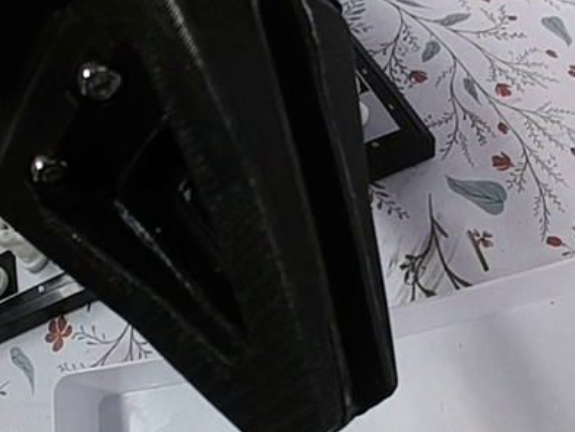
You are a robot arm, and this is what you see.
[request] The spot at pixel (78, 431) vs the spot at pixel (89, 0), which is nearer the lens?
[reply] The spot at pixel (89, 0)
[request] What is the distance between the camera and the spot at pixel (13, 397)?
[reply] 22.7 cm
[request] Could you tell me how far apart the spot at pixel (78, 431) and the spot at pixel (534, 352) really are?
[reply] 20.6 cm
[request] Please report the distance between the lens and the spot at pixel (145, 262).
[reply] 8.0 cm
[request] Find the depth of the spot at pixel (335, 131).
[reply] 7.9 cm
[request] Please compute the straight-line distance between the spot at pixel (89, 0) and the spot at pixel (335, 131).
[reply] 4.4 cm
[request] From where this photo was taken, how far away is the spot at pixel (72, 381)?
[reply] 19.6 cm
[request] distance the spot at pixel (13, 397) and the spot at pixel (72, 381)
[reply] 6.5 cm
